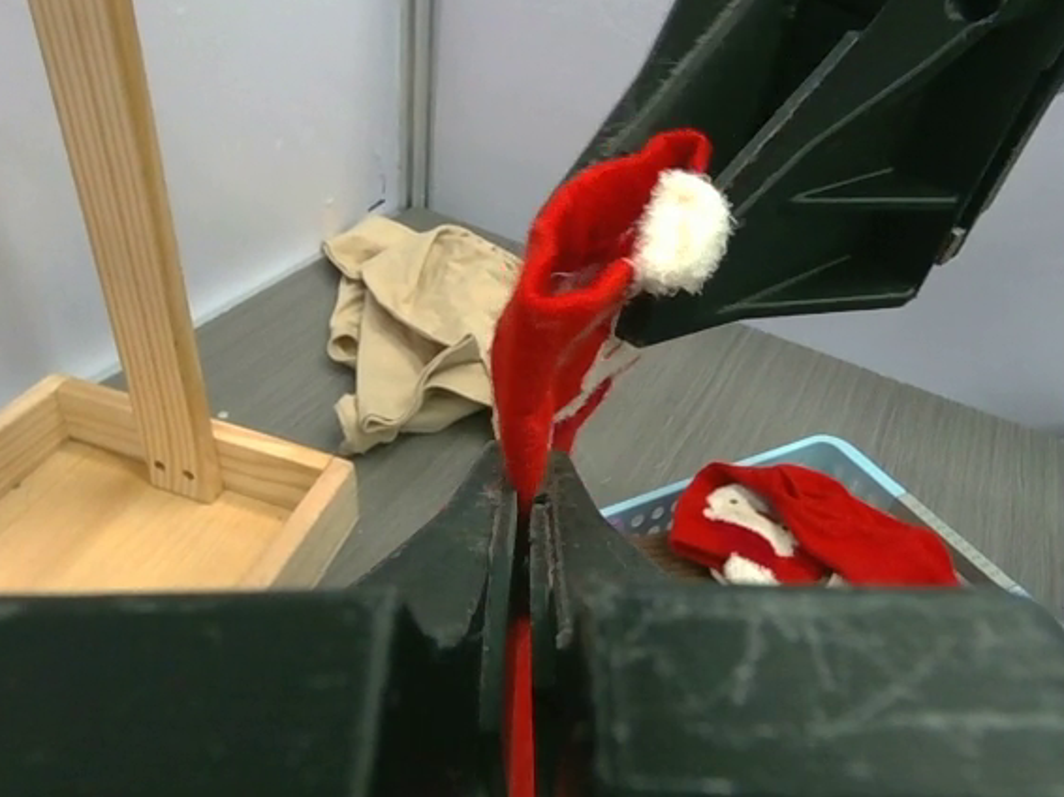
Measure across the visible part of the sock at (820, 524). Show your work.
True size ≈ 14.3 cm
Edges: (674, 517), (931, 530)
Size in pixels = √((931 - 674)² + (530 - 517)²) = 257 px
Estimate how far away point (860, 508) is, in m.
0.448
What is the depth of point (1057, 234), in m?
0.657
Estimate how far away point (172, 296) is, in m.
0.452
